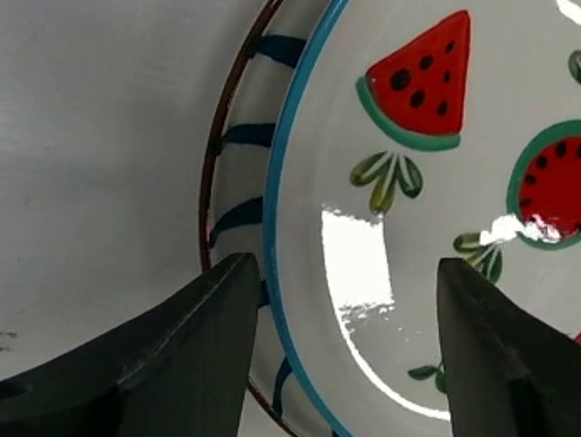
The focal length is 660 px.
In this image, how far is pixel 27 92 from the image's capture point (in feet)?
0.508

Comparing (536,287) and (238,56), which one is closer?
(238,56)

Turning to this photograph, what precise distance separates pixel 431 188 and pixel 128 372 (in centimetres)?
11.4

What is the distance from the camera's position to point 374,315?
0.188m

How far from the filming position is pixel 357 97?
0.163 meters

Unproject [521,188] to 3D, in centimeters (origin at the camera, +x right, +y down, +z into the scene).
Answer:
(6.8, -0.9, 18.7)

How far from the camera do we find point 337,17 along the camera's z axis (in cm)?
15.3

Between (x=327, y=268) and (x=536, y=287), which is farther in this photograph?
(x=536, y=287)

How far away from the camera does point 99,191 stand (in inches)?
6.59

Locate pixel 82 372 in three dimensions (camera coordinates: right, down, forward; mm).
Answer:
(-25, 19, 85)

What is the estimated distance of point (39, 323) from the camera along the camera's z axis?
17.5 centimetres

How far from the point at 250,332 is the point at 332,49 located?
0.069 m

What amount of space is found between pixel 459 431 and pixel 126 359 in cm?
5.9

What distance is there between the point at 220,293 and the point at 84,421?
55 mm

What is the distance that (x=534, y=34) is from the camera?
170 mm

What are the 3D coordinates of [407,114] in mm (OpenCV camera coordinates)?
(31, -27, 168)

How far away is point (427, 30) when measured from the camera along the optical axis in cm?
16.1

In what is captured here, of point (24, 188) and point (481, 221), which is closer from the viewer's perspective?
point (24, 188)

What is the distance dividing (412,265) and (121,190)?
8.1 centimetres

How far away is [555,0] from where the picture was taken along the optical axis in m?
0.167

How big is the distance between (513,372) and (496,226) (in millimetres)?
117
